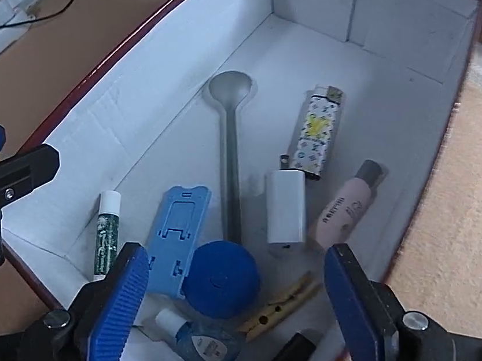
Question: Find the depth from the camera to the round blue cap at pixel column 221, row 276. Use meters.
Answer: Approx. 0.211 m

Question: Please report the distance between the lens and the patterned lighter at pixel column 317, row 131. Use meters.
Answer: Approx. 0.261 m

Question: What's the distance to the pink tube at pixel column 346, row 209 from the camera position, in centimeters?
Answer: Approx. 22.0 cm

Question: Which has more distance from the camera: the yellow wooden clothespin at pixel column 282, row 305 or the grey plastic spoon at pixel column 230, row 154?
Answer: The grey plastic spoon

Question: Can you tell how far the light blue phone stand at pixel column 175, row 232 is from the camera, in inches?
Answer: Approx. 9.1 in

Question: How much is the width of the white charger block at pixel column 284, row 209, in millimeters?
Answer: Approx. 24 mm

